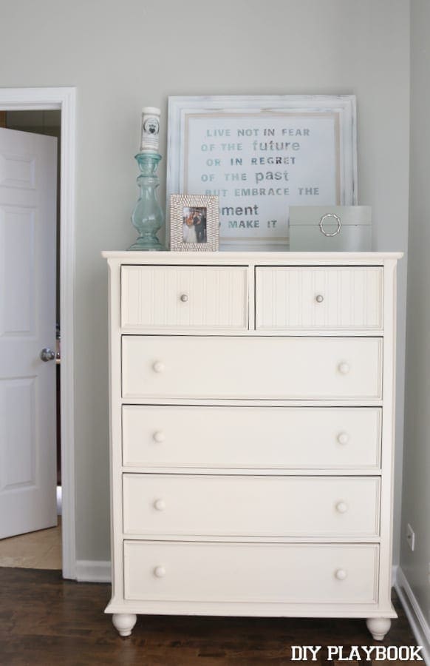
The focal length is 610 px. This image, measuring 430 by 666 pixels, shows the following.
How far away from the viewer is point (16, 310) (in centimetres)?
311

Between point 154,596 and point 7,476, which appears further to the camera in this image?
point 7,476

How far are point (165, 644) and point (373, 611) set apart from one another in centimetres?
76

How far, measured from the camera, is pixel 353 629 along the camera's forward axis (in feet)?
7.56

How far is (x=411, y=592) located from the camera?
242cm

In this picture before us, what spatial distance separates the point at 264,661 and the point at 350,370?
1.05 meters

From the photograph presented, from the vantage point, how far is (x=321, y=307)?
212 centimetres

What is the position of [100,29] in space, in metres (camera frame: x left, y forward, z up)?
(0.49, 2.61, 1.31)

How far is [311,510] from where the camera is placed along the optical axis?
2.16 m

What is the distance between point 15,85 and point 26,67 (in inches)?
3.6

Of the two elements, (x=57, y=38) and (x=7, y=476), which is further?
(x=7, y=476)

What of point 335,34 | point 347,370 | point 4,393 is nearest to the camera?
point 347,370

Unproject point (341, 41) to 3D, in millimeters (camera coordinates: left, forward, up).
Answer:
(-536, 2559, 1229)

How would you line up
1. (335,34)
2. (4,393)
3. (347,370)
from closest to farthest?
1. (347,370)
2. (335,34)
3. (4,393)

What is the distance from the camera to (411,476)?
249 cm

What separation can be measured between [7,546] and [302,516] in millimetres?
1688

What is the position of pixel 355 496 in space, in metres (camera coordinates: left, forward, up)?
(-0.50, 2.16, -0.58)

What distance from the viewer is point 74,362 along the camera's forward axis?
2.68m

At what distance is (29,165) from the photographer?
10.3ft

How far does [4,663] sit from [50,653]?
155 mm

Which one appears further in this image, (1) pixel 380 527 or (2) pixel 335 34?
(2) pixel 335 34

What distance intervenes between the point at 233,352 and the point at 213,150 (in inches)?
38.3

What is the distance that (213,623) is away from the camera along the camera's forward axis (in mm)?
2361
